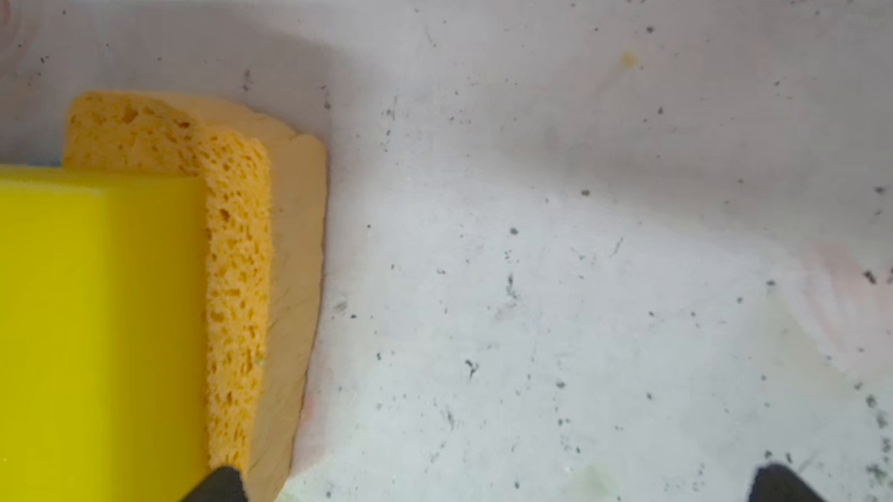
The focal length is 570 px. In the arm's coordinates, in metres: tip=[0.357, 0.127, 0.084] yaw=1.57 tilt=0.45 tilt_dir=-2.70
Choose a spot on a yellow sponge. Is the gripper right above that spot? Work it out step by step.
Yellow sponge: at (20, 279)
Going straight down, the gripper lands at: (542, 342)
Error right in the image ≈ -0.104 m
Error up in the image ≈ 0.028 m
Image right, in the arm's axes = (cos(yaw), sin(yaw)) = (cos(1.57), sin(1.57)) = (0.001, 1.000)
Image up, in the arm's axes = (-sin(yaw), cos(yaw)) = (-1.000, 0.001)
Move = error right × image right + error up × image up = -0.104 × (0.001, 1.000) + 0.028 × (-1.000, 0.001) = (-0.028, -0.104) m
Goal = tip + move = (0.357, 0.127) + (-0.028, -0.104) = (0.329, 0.023) m
Distance to move = √((-0.028)² + (-0.104)²) = 0.108 m
Lined up (within 0.02 m)? 0.108 ≥ 0.02, so no
